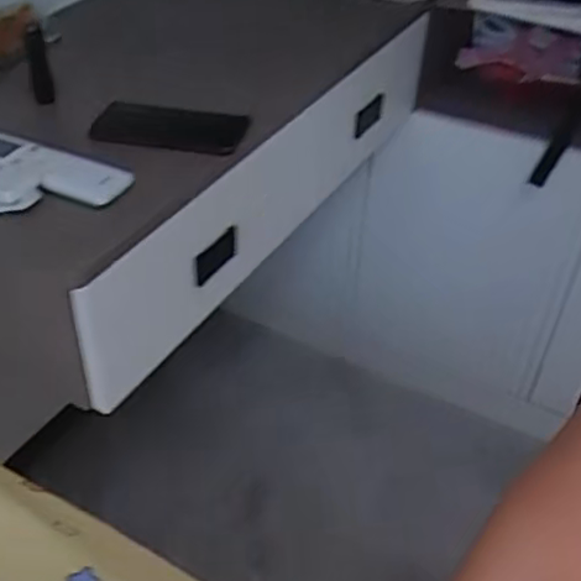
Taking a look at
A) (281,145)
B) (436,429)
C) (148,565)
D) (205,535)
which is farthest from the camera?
(436,429)

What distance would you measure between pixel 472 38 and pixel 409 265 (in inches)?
17.17

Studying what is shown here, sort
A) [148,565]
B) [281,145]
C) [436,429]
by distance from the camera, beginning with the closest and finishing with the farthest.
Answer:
[148,565] < [281,145] < [436,429]

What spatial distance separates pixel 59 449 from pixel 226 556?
346 mm

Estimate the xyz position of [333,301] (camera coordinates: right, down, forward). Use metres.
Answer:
(0.072, 0.019, 1.330)

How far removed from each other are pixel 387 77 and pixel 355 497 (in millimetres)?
743

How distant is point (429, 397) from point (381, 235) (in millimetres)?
342

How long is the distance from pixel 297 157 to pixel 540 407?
752 millimetres

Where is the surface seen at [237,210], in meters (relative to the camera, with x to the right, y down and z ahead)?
(-0.061, -0.090, 0.872)

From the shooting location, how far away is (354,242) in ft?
4.27

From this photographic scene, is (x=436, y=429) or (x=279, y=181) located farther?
(x=436, y=429)

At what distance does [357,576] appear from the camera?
1.37 m

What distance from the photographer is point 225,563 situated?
1.30 metres

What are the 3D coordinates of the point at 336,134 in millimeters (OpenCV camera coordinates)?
(63, -216, 1082)

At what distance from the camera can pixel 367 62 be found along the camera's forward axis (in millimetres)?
1070

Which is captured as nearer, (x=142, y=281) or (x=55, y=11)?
(x=142, y=281)

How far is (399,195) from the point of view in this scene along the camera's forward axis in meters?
1.30

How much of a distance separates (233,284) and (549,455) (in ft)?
1.95

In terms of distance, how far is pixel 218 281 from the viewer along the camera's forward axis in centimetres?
85.6

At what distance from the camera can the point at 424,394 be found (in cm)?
146.0

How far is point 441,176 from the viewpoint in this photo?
130.8cm

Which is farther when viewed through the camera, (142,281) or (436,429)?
(436,429)

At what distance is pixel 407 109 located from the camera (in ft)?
4.19
